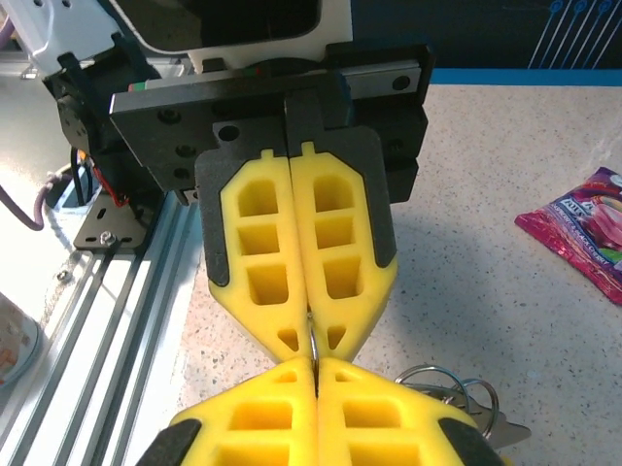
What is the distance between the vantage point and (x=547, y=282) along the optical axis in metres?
0.35

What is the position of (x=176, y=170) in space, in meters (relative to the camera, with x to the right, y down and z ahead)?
(-0.048, -0.023, 0.133)

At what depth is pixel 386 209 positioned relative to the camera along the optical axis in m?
0.10

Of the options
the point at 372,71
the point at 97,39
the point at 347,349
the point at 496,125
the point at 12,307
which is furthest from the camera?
the point at 496,125

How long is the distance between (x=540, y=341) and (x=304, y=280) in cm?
29.6

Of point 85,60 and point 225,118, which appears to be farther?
point 85,60

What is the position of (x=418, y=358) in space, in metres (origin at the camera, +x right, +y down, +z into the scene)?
(0.084, 0.097, 0.302)

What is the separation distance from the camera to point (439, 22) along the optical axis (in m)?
0.59

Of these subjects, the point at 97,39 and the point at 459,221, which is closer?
the point at 97,39

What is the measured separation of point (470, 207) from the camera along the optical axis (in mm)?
414

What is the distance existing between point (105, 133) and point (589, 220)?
45.3cm

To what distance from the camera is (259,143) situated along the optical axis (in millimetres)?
110

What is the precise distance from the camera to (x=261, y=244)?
0.10 metres

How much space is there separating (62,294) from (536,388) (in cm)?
40.2

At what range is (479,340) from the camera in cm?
31.3

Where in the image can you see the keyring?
(313, 346)

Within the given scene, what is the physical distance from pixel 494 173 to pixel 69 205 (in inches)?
19.14

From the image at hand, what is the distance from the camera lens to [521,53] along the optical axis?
630 millimetres
